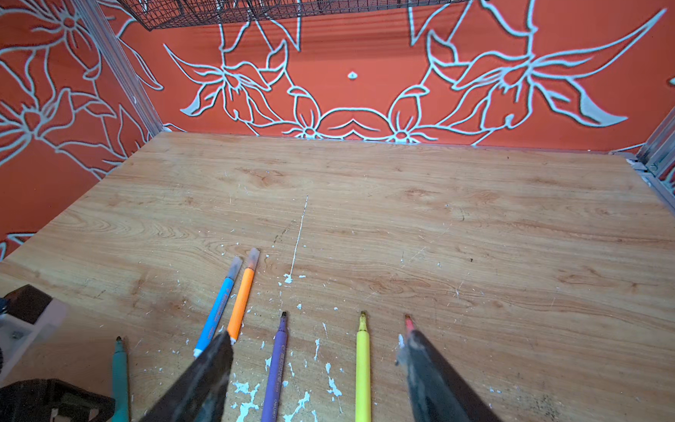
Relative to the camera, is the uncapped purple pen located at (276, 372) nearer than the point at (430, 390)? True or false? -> False
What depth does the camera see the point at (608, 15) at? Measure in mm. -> 418 millimetres
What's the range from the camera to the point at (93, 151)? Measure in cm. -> 61 centimetres
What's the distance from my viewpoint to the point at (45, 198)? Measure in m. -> 0.53 metres
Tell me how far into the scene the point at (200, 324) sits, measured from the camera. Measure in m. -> 0.35 metres
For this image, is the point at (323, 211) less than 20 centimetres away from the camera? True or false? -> False
